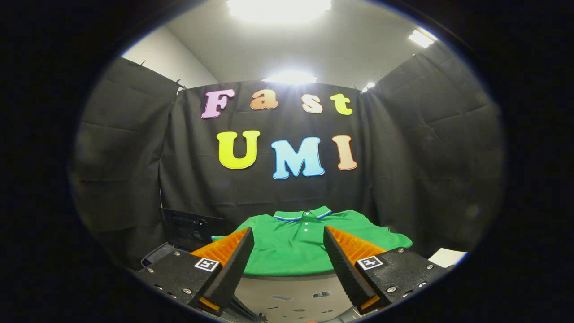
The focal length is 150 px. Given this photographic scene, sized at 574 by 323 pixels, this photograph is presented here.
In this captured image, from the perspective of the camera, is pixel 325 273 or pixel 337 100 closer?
pixel 325 273

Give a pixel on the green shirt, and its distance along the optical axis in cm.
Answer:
(291,246), 25.6 cm

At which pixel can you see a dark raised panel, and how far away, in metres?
(190, 229), 0.422 metres

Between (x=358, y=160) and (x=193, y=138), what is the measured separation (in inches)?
49.07

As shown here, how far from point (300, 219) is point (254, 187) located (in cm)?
61.4

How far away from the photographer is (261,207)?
93.1 cm

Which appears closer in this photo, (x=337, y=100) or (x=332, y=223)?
(x=332, y=223)

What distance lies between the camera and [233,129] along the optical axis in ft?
3.321

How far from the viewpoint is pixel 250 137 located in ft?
3.348

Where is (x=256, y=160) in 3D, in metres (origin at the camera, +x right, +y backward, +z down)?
(-0.237, -0.994, -0.052)

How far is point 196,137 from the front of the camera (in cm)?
90.7

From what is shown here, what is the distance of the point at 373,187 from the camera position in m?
0.971

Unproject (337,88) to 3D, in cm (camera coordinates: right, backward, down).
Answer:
(46.2, -119.9, -89.5)

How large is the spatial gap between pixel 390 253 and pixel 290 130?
3.457 ft

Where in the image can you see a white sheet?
(446, 257)

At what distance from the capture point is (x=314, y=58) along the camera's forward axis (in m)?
1.573

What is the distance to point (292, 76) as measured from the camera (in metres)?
2.025

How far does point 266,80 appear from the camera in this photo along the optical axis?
1.147 meters

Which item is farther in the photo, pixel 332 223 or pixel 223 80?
pixel 223 80

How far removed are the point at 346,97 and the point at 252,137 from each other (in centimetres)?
96.4
